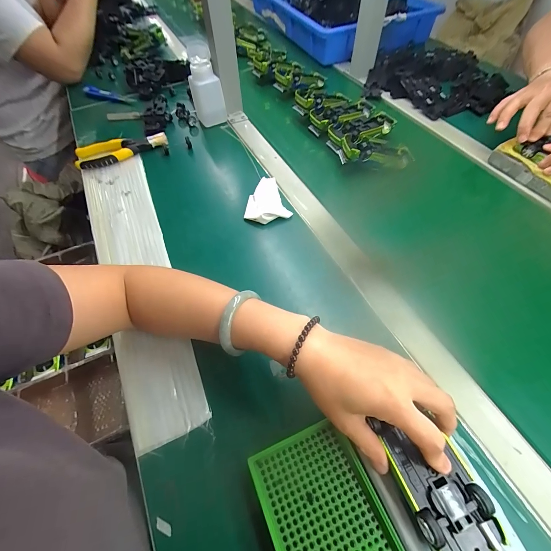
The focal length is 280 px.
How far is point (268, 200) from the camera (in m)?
0.46
